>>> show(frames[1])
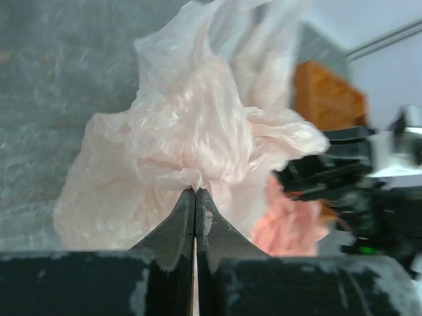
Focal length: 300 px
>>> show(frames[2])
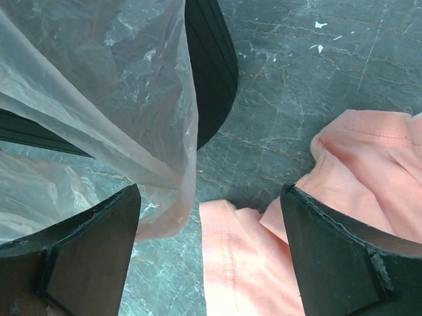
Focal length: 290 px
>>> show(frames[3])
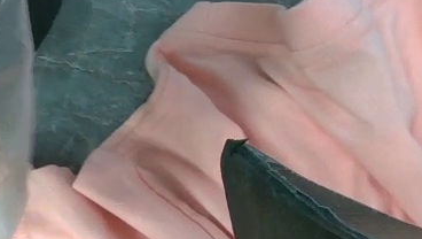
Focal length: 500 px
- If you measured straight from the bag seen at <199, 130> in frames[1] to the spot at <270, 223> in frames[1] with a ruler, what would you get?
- 41.1 cm.
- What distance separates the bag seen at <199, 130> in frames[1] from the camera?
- 16.8 cm.
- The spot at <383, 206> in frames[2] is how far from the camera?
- 21.0 cm.
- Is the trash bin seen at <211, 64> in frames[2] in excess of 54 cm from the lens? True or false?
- False.
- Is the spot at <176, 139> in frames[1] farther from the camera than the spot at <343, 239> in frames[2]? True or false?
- True.
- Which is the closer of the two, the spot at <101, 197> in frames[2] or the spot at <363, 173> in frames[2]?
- The spot at <363, 173> in frames[2].
